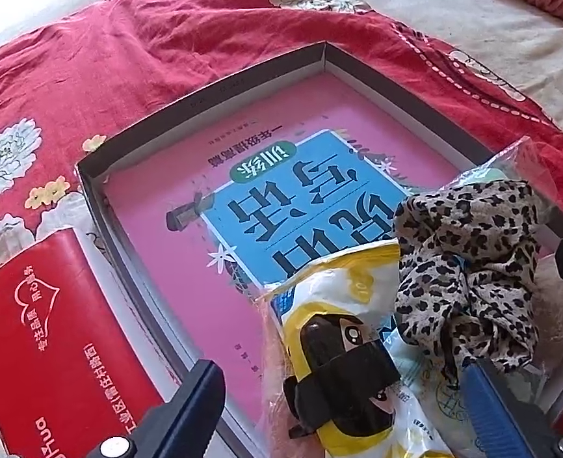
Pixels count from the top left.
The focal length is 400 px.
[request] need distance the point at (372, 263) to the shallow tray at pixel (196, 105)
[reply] Somewhere around 194 mm.
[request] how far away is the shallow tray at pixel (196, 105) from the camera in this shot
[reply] The shallow tray at pixel (196, 105) sits about 285 mm away.
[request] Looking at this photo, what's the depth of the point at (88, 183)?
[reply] The point at (88, 183) sits about 250 mm away.
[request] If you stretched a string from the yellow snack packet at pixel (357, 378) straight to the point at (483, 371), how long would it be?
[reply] Roughly 51 mm in a straight line.
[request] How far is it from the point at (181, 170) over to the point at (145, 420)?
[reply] That's roughly 208 mm.
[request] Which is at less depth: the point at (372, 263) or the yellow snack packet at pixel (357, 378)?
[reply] The yellow snack packet at pixel (357, 378) is nearer the lens.
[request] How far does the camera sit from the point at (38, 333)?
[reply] I'd estimate 128 mm.
